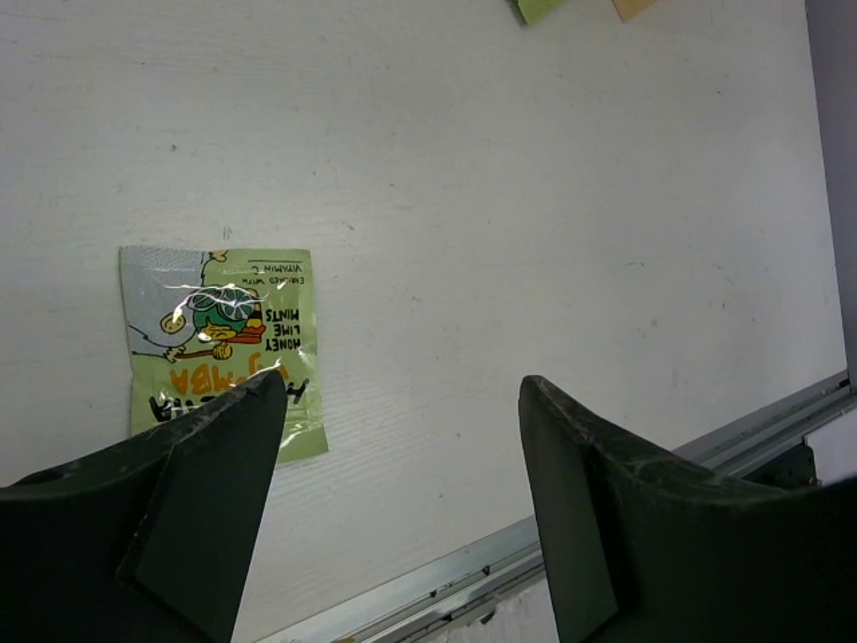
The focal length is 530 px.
Estimate the straight-line distance from the gripper tips to the light-green pack at column 221, row 335. Give it in millimeters. Roughly is fine.
roughly 134 mm
